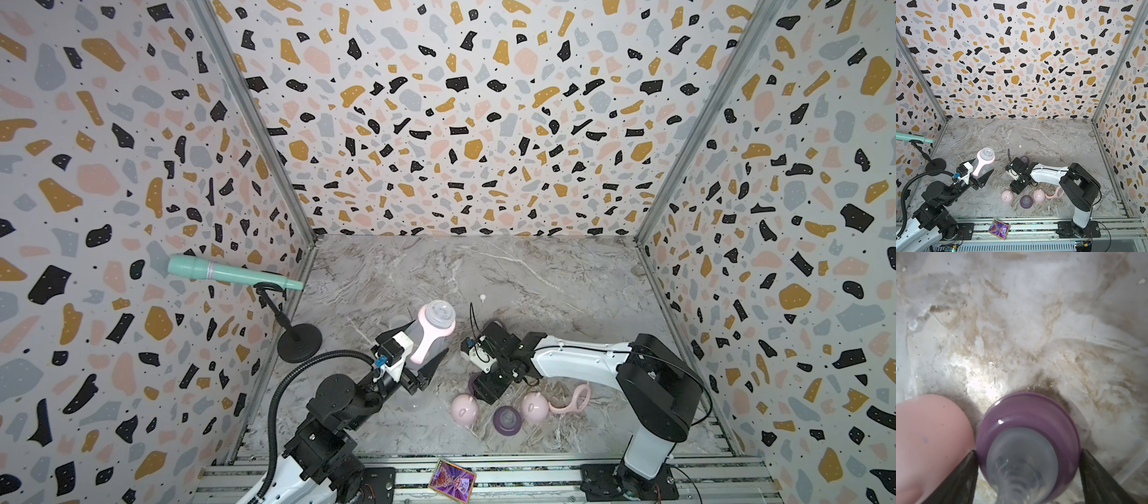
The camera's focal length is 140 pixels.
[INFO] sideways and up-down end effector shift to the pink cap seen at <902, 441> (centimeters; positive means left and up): [6.7, 2.7]
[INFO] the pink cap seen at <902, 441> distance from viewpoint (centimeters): 7.4
